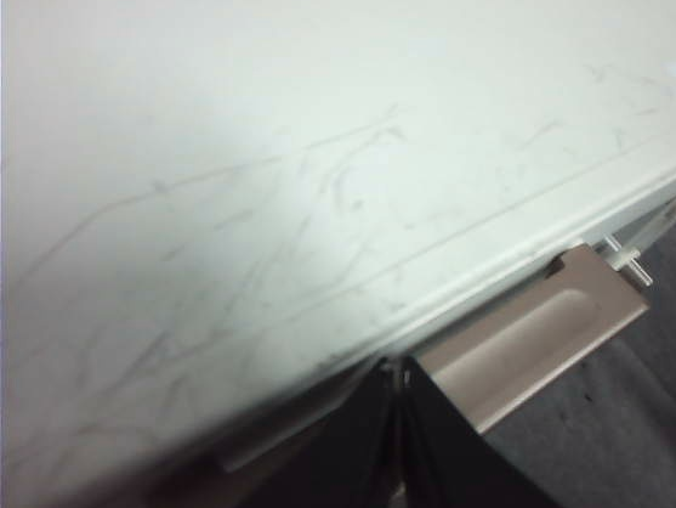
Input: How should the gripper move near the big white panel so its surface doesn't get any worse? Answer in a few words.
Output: Gently, without scraping it.
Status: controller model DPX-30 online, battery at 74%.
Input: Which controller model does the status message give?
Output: DPX-30
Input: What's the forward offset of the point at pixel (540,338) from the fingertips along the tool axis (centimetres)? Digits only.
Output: 1.0
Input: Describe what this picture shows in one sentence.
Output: A close-up, slightly blurry view of a large white panel with scuffs and streaks on it, with a brownish-grey part below its edge and a dark shape at the bottom of the frame.
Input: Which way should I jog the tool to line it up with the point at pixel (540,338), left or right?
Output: right
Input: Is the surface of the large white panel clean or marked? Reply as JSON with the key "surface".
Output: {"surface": "marked"}
